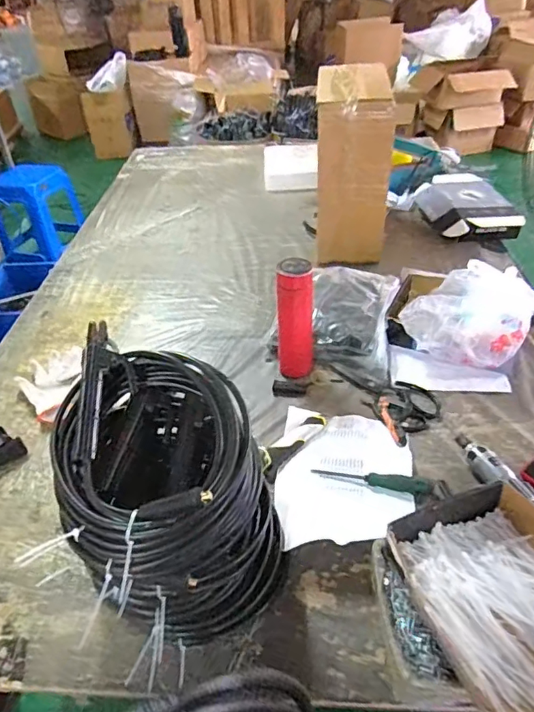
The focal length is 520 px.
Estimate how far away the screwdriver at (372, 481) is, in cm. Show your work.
Opposite edges: (313, 469), (430, 494)
True size across the line of sight ~ 18.4 cm
Apparent size = sqrt((430 - 313)**2 + (494 - 469)**2) = 120 px
Distance = focal length * true size / apparent size = 520 * 18.4 / 120 = 79.7 cm
